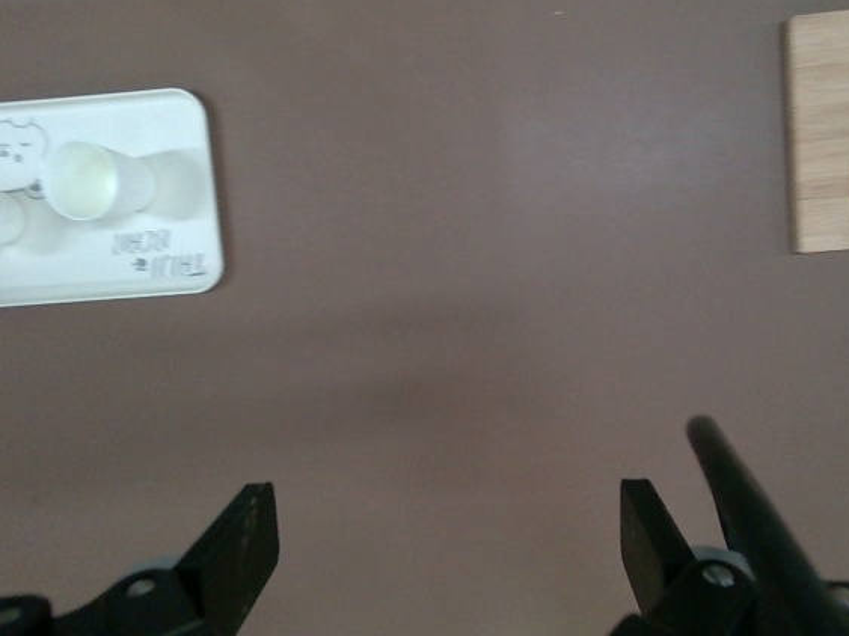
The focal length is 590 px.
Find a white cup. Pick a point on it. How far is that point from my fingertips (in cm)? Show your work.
Where the fingertips would meet: pixel (447, 489), depth ≈ 16.4 cm
White cup: pixel (92, 183), depth ≈ 57.6 cm
Forward = object depth - fingertip depth = 57.6 - 16.4 = 41.2 cm
Right of the fingertips ≈ -38.1 cm
Down from the fingertips ≈ -15.3 cm
Straight-line distance = sqrt(forward^2 + right^2 + down^2) = sqrt(41.2^2 + (-38.1)^2 + (-15.3)^2) = 58.2 cm
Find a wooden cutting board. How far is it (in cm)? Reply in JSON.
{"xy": [830, 44], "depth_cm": 57.8}
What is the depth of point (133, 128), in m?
0.635
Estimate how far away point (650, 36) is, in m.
0.597
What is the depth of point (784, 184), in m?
0.605
